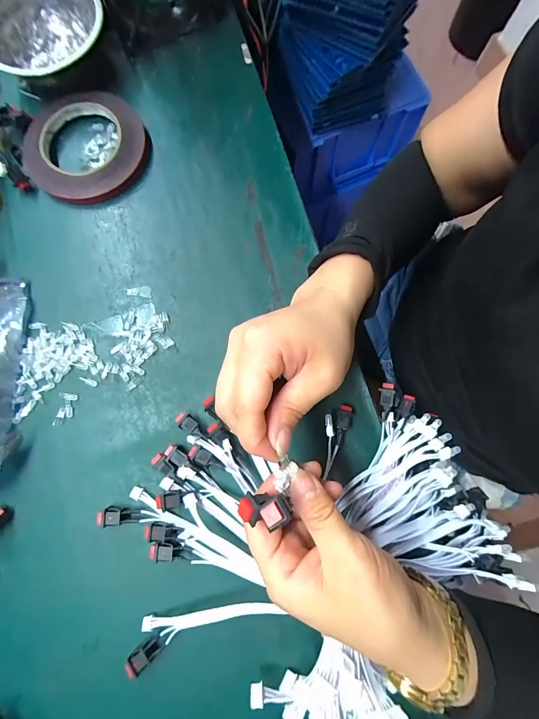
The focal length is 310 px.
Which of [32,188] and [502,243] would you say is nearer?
[502,243]

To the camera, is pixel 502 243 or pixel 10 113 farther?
pixel 10 113

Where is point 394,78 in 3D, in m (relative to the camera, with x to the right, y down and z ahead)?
(0.261, -0.586, 0.657)

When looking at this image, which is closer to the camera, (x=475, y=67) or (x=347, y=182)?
(x=347, y=182)

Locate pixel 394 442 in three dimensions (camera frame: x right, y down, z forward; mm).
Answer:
(105, 70, 264)

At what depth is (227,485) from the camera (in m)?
0.26

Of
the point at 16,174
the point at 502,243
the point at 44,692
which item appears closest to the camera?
the point at 502,243

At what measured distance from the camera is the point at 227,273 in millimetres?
301

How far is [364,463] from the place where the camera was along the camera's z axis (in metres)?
0.26

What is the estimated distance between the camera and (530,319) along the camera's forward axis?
179mm

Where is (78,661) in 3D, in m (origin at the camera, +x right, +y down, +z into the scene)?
(-0.145, 0.229, 0.239)

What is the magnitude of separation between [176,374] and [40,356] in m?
0.12

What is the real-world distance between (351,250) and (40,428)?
0.30 metres

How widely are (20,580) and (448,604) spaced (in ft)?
1.05

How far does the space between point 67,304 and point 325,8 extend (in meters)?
0.67

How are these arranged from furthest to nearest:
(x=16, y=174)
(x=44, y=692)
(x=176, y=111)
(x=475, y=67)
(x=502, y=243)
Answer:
(x=475, y=67)
(x=176, y=111)
(x=16, y=174)
(x=44, y=692)
(x=502, y=243)

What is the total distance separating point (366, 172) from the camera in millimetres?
865

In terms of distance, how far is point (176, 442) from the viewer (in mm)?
271

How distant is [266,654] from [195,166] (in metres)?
0.44

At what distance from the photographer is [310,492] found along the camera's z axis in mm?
185

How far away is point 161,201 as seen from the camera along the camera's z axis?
321 mm

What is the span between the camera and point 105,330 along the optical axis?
0.957 feet

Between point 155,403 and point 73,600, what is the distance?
0.16 metres
